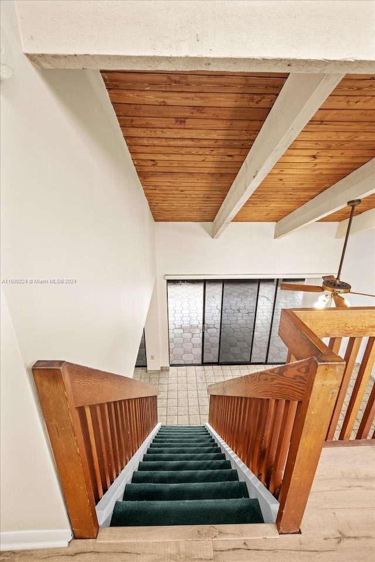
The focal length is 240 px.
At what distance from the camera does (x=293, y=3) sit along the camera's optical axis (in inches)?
27.0

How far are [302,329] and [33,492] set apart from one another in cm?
107

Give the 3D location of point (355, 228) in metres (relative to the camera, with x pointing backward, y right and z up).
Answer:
(-4.22, 2.93, 0.92)

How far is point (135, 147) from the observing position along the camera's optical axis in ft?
7.02

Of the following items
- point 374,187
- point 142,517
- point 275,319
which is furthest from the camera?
point 275,319

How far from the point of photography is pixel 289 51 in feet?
2.37

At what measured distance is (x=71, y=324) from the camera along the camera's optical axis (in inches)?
40.8

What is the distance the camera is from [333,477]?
45.8 inches

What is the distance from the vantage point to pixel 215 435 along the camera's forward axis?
9.14 feet

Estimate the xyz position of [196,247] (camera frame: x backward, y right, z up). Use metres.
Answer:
(-4.66, 0.17, 0.65)

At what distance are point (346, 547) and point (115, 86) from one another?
8.16 ft

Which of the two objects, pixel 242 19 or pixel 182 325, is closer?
pixel 242 19

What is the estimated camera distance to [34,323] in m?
0.73

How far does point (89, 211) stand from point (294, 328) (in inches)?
43.9

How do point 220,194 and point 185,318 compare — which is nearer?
point 220,194

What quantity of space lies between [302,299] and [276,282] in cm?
127

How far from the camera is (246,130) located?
6.15 ft

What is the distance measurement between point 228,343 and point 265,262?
2.36m

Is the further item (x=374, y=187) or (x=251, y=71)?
(x=374, y=187)

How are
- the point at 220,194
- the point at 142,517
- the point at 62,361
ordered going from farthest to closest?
the point at 220,194, the point at 142,517, the point at 62,361

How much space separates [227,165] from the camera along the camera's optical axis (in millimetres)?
2449

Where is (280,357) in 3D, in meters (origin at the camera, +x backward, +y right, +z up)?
(-5.86, 2.26, -1.87)

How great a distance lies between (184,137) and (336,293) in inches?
80.9
